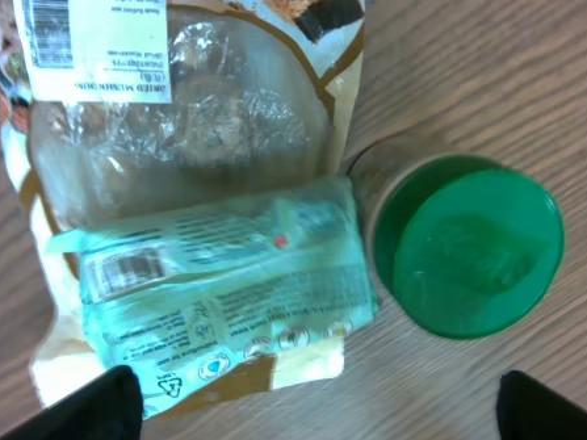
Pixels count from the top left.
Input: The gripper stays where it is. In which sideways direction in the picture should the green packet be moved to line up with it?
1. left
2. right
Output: 2. right
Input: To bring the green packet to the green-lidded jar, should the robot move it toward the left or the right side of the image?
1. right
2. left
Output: 1. right
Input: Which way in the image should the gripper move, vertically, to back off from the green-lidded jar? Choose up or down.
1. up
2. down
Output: 2. down
